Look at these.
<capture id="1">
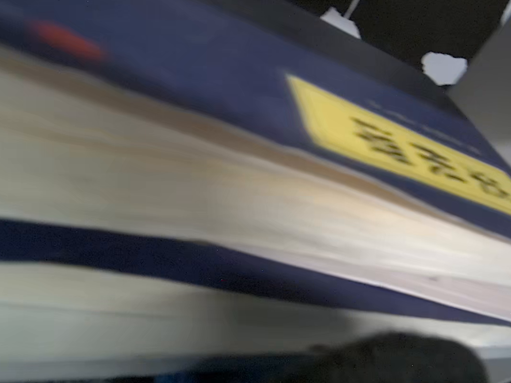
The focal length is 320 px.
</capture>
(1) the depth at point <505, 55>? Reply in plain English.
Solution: The distance between the lens and point <505, 55> is 6.8 in.
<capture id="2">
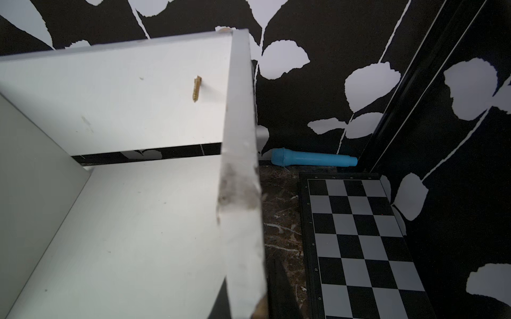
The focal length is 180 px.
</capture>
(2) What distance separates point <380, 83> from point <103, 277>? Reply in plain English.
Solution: The direct distance between point <380, 83> and point <103, 277> works out to 18.5 in.
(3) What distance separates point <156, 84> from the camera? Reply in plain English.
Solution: Point <156, 84> lies at roughly 5.3 in from the camera.
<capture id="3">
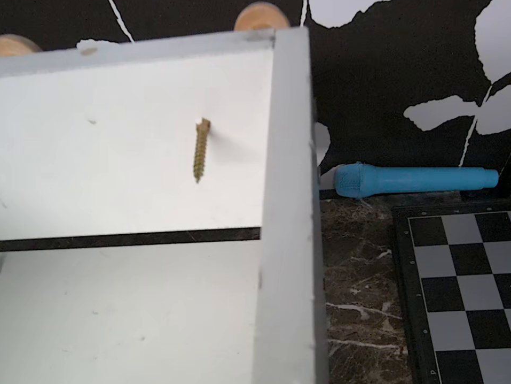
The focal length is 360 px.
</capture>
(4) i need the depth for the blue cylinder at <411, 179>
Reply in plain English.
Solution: Looking through the camera, the blue cylinder at <411, 179> is about 19.3 in away.
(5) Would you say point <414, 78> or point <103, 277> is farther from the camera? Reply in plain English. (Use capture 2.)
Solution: Between point <414, 78> and point <103, 277>, the one lying at greater depth is point <414, 78>.
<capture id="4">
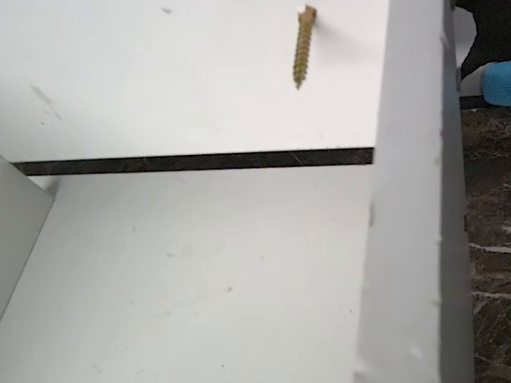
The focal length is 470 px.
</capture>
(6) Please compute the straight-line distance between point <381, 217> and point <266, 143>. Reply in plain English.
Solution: From point <381, 217> to point <266, 143> it is 4.7 in.
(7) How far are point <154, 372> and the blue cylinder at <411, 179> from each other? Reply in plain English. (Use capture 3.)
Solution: From point <154, 372> to the blue cylinder at <411, 179> it is 16.8 in.
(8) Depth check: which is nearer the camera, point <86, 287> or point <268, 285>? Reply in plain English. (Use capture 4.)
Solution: Between point <86, 287> and point <268, 285>, the one that comes first in depth is point <268, 285>.
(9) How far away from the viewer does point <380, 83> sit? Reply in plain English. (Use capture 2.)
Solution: The camera is separated from point <380, 83> by 13.3 in.
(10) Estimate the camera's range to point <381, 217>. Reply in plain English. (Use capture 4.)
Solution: Point <381, 217> appears at a camera distance of 2.9 in.
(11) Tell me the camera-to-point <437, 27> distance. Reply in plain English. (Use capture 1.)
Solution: Looking through the camera, point <437, 27> is about 15.1 in away.
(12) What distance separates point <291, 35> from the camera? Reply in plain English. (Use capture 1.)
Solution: Measured from the camera, point <291, 35> is 4.8 in away.
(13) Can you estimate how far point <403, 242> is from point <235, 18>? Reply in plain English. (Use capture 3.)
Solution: A string stretched from point <235, 18> to point <403, 242> would measure 11.5 in.
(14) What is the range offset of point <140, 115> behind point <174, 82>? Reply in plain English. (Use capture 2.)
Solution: The difference in camera distance, point <140, 115> minus point <174, 82>, is 0.8 in.
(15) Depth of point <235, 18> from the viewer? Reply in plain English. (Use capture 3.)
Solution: Point <235, 18> sits 15.1 in from the camera.
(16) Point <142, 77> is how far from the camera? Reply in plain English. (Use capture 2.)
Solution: Point <142, 77> is at a depth of 5.2 in.
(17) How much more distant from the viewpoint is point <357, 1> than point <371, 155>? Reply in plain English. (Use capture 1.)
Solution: Depth-wise, point <357, 1> exceeds point <371, 155> by 11.3 in.
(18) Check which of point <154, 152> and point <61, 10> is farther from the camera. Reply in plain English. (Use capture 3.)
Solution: Of point <154, 152> and point <61, 10>, the more distant from the viewpoint is point <61, 10>.
